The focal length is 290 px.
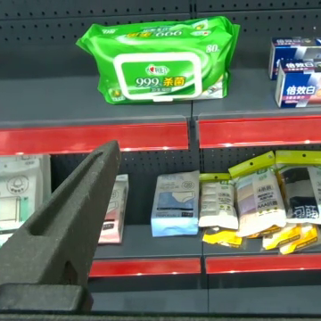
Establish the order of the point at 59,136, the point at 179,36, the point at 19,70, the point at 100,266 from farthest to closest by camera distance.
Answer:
1. the point at 100,266
2. the point at 19,70
3. the point at 59,136
4. the point at 179,36

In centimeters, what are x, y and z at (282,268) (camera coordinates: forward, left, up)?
(68.3, -29.8, -26.7)

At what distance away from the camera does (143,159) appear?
0.887 meters

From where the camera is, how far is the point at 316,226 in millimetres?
644

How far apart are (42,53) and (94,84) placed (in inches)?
8.01

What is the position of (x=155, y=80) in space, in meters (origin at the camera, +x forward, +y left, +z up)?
(0.418, 0.006, 0.112)

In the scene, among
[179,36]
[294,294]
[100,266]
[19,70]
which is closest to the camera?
[179,36]

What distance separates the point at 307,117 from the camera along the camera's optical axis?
39.2 cm

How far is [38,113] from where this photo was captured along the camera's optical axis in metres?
0.475

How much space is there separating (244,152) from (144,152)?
0.289 metres

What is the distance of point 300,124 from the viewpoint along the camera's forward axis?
15.58 inches

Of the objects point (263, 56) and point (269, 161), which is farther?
point (269, 161)

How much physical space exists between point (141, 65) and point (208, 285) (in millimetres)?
833

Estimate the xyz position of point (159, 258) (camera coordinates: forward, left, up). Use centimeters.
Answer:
(73.7, 0.0, -24.2)

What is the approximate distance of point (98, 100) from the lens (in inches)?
19.23

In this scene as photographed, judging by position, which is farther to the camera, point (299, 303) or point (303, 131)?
point (299, 303)

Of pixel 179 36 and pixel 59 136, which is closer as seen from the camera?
pixel 179 36

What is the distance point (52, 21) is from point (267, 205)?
633mm

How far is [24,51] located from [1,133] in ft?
0.950

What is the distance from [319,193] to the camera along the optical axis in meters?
0.667

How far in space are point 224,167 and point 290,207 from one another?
0.252 metres

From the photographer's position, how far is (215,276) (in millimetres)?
1001

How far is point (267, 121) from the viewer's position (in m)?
0.400
